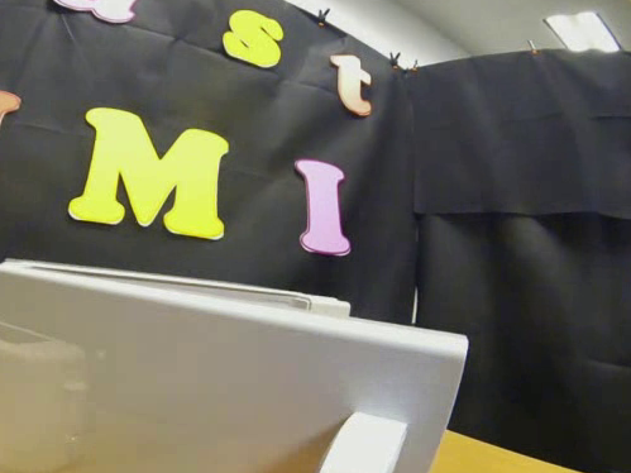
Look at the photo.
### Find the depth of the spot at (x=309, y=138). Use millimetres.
Depth: 1102 millimetres.

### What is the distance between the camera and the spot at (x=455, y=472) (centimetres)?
It's about 50.9 centimetres away.

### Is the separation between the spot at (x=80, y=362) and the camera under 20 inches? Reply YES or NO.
YES

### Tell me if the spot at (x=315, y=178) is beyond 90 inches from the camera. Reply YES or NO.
NO

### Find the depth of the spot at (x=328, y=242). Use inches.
Roughly 42.4 inches from the viewpoint.

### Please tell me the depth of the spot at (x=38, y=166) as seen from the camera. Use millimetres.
It's about 618 millimetres away.

